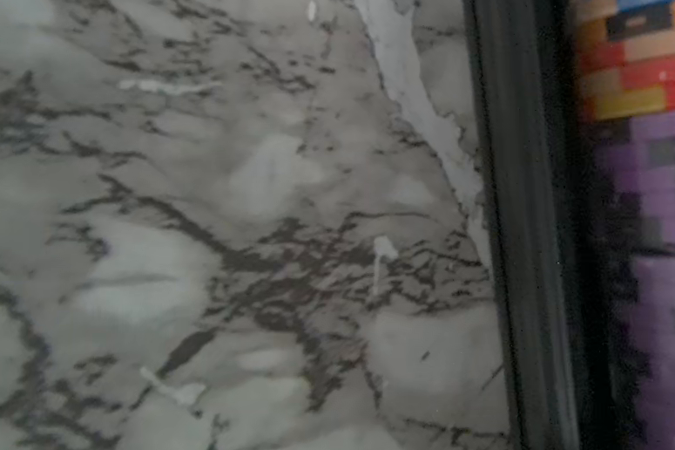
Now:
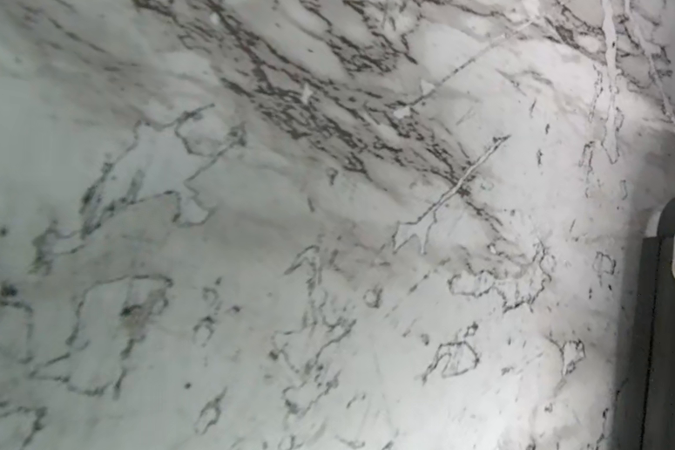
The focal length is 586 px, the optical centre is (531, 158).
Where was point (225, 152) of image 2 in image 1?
out of view
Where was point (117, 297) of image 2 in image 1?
out of view
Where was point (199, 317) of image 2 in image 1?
out of view
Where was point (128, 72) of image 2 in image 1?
out of view
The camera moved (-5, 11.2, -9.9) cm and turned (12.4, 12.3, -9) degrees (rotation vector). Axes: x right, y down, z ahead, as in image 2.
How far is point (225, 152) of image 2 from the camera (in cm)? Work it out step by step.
In image 1: out of view, so can't triangulate
Depth by eye: about 13.3 cm
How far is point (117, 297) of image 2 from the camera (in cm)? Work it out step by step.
In image 1: out of view, so can't triangulate
Depth by eye: about 11.9 cm
